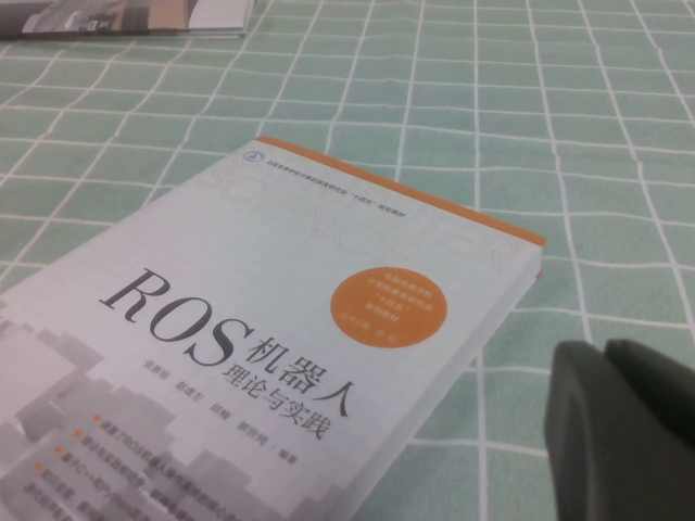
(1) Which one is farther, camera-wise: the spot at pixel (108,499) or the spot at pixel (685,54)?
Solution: the spot at pixel (685,54)
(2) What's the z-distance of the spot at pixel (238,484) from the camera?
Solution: 8.7 inches
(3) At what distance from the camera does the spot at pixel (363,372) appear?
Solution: 10.1 inches
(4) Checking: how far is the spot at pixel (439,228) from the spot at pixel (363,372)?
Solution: 3.9 inches
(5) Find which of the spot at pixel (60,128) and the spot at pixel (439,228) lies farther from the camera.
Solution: the spot at pixel (60,128)
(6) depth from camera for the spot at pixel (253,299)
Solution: 11.4 inches
